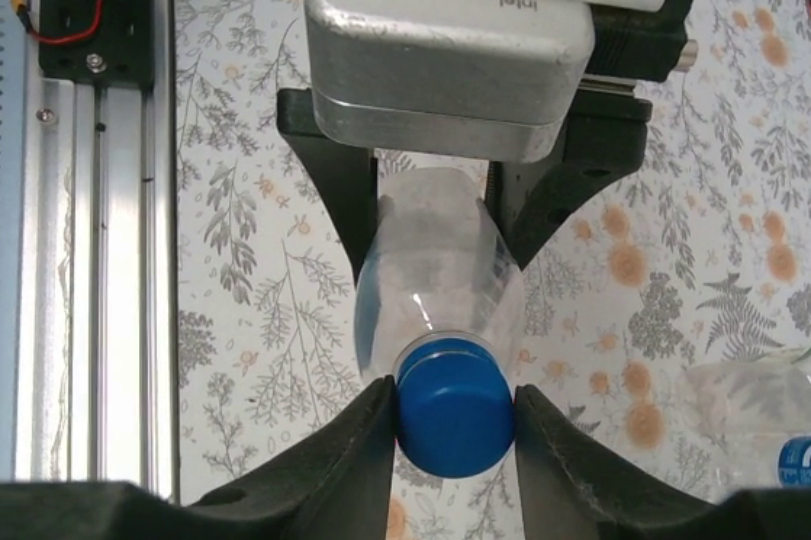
To grab the blue label at <808, 457>, do I steer left or right?
A. right
B. left
A

lateral offset of the bottle at <440, 280> from the gripper fingers? Report lengths in inches.
0.2 in to the left

How far is the blue cap at <453, 392> from the end of the gripper fingers? Report lengths in inches.
0.6 in

Given the gripper's current pointing direction, how far ahead of the fingertips is the blue label at <808, 457>?
A. 41.0 in
B. 9.6 in
C. 19.8 in
D. 4.6 in
D

